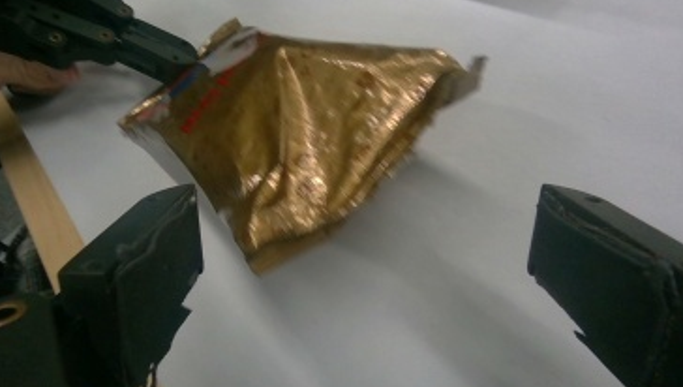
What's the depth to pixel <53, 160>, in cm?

23.1

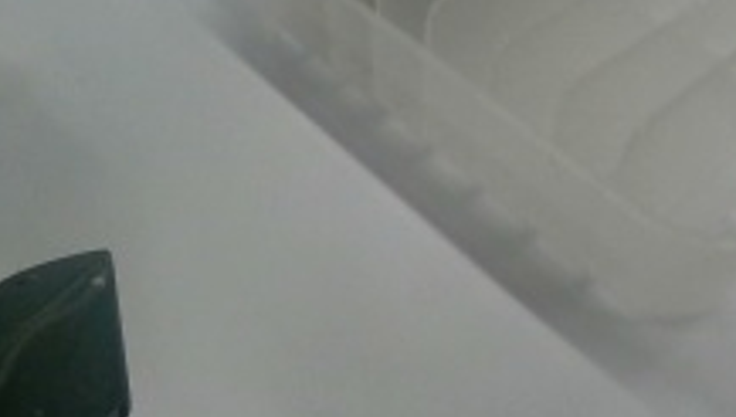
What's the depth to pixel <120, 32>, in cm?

31.9

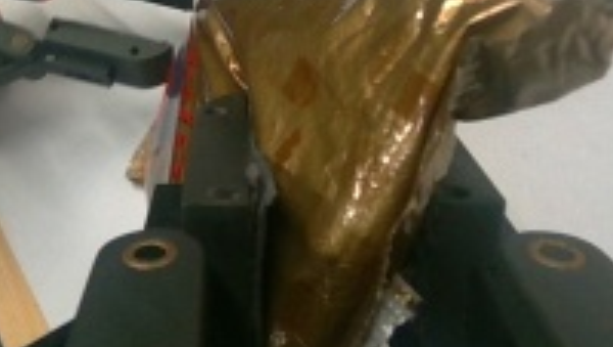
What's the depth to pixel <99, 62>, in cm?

20.6

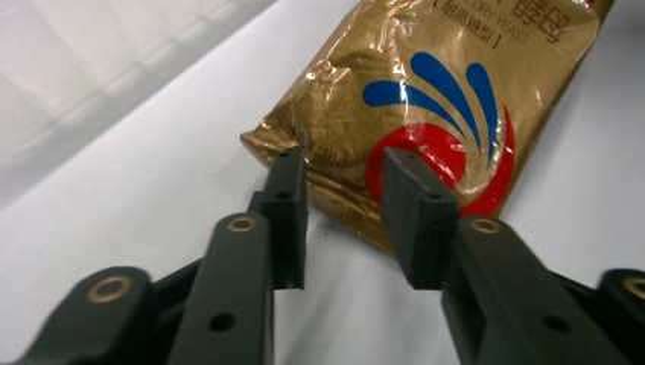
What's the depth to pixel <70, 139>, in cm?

15.0

